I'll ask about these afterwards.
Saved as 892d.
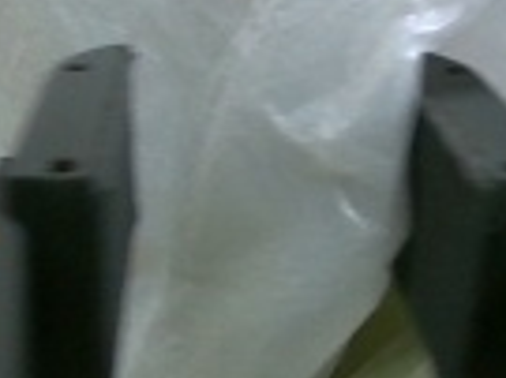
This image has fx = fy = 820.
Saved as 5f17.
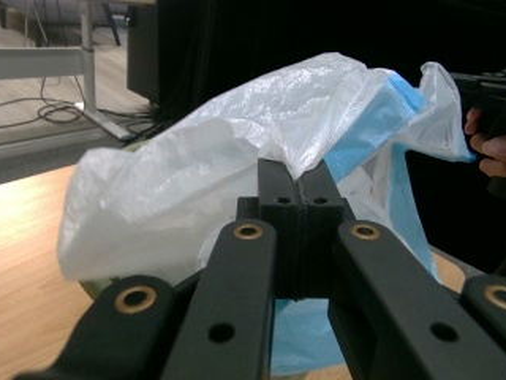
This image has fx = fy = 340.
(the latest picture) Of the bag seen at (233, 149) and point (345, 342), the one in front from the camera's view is point (345, 342).
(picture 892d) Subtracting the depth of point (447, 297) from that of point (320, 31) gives 2.5 centimeters.
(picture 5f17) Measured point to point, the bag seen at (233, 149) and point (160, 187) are 3.4 centimeters apart.
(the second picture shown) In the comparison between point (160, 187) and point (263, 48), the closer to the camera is point (160, 187).
